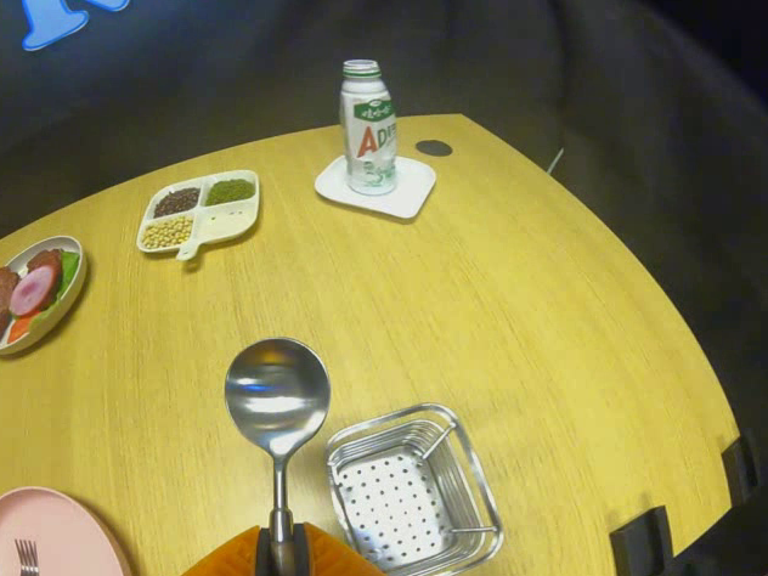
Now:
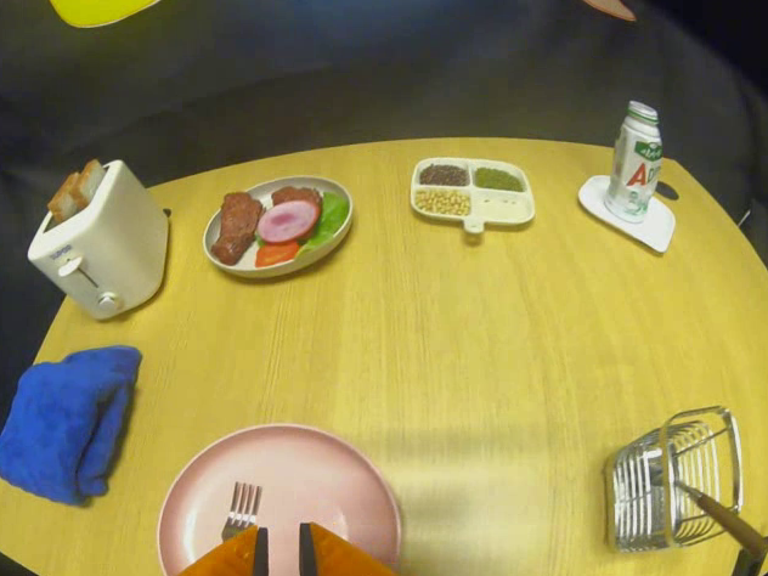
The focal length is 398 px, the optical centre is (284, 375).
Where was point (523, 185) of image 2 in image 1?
[253, 190]
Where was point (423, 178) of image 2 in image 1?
[157, 210]
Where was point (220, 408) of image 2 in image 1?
out of view
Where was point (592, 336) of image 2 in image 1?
[312, 337]
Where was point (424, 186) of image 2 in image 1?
[155, 220]
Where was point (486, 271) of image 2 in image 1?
[202, 296]
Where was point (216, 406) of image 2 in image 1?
out of view
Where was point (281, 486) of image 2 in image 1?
[44, 538]
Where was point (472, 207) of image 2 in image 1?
[193, 230]
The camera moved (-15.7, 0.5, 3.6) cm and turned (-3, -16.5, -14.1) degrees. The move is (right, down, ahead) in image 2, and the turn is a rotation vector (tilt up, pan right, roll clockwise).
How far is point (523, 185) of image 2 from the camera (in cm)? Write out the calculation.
In image 1: (253, 190)
Lens distortion: too large to triangulate
Depth by eye ≈ 40.9 cm
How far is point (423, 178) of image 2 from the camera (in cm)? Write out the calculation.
In image 1: (157, 210)
Lens distortion: too large to triangulate
Depth by eye ≈ 46.7 cm
